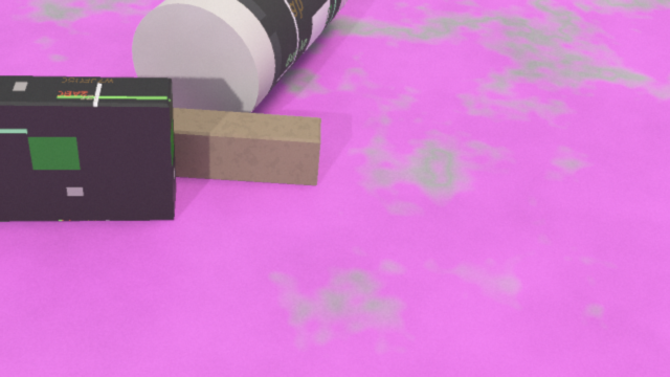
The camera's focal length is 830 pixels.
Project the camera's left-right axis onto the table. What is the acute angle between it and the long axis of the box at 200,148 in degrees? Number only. 0
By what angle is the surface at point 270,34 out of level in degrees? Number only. 61
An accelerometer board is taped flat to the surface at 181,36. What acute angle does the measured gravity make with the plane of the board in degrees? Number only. 0
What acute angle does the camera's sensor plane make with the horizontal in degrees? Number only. 53
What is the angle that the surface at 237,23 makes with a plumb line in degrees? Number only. 54
